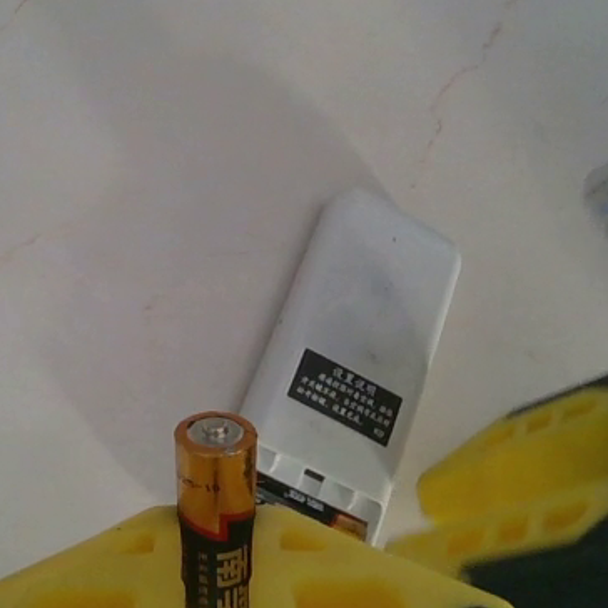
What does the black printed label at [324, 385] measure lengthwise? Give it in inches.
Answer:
I'd put the black printed label at [324, 385] at 1.4 inches.
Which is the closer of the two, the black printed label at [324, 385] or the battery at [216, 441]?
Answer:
The battery, it seems.
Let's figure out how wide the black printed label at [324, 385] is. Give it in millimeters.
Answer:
About 17 millimeters.
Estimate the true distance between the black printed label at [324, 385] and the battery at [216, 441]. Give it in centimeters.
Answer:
Around 13.0 centimeters.
